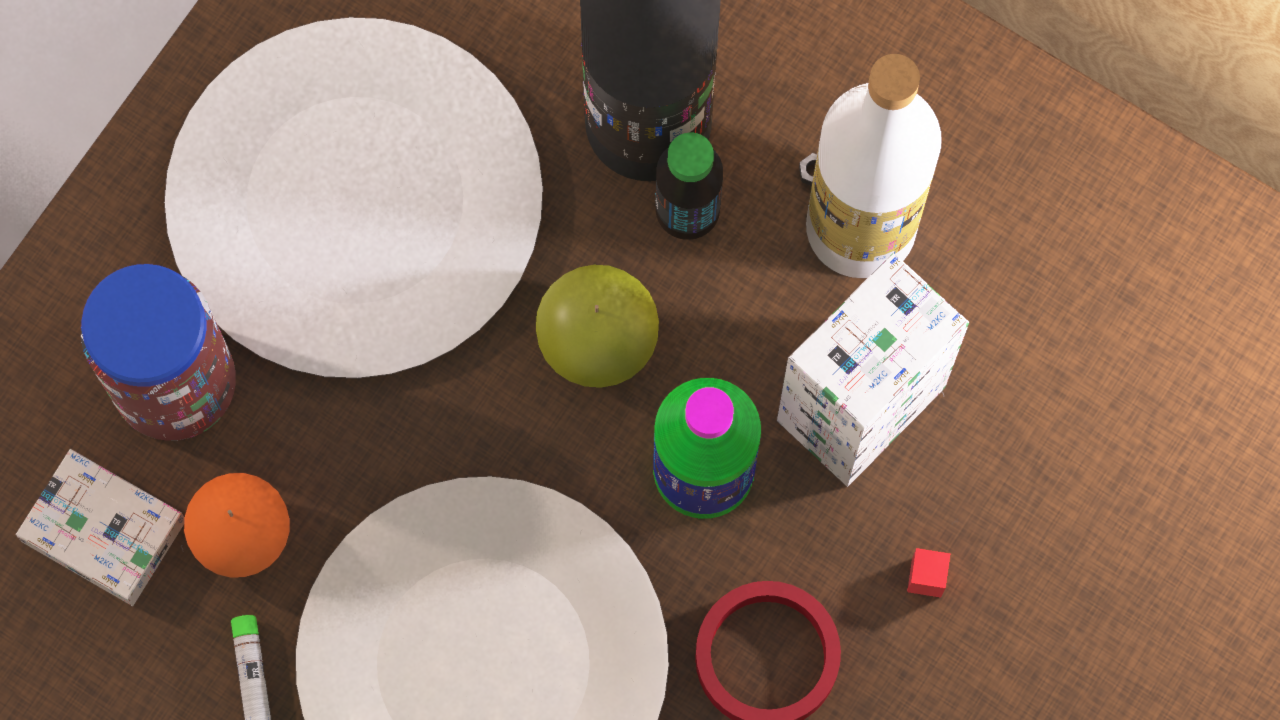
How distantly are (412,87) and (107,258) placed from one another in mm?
240

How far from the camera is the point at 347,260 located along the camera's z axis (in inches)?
89.44

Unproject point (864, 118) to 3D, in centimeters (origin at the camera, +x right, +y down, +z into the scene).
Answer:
(13.8, -14.9, 204.7)

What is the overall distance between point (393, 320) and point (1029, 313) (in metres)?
0.434

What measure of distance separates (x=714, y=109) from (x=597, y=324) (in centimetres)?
20.7

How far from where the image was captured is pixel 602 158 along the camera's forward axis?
2.286 m

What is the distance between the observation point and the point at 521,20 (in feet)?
7.614

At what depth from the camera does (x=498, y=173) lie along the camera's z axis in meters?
2.281

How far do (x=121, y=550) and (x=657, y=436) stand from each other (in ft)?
1.213

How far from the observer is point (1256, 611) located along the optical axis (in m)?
2.215

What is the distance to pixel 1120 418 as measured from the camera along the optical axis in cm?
224.9

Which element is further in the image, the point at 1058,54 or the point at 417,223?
the point at 1058,54

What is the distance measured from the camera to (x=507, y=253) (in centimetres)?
226.4

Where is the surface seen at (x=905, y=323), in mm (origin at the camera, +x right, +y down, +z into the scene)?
(167, -23, 2091)

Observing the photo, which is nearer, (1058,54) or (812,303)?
(812,303)

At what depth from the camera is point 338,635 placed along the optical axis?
86.45 inches
